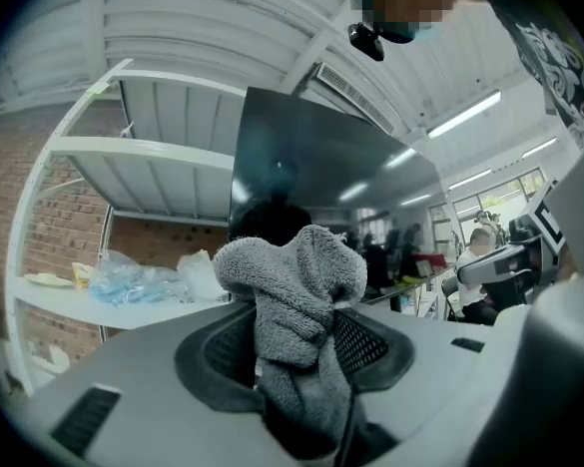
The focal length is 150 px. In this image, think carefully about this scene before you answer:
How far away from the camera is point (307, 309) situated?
84mm

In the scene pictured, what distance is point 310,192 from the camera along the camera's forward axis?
15.22 inches

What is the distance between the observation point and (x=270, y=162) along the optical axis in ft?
1.166

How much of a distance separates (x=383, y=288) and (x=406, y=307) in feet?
4.150

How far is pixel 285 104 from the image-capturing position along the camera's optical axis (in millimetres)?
409

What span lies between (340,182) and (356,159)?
0.143 metres

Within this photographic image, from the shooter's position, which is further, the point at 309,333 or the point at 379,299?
the point at 379,299

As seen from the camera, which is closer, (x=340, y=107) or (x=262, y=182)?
(x=262, y=182)

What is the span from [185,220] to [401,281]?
1121mm

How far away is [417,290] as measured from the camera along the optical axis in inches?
37.89

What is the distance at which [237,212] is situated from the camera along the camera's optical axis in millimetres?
307

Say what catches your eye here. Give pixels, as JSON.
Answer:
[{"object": "bunched grey cloth", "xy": [298, 272]}]

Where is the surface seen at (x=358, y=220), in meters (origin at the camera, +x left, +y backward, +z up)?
(-0.205, -0.436, 0.041)

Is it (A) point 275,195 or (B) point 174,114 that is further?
(B) point 174,114

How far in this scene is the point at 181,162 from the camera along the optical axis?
33.9 centimetres

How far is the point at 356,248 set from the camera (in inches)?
16.60

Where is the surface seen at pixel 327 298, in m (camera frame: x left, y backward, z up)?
(-0.022, -0.086, -0.040)

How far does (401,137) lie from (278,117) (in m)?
2.657
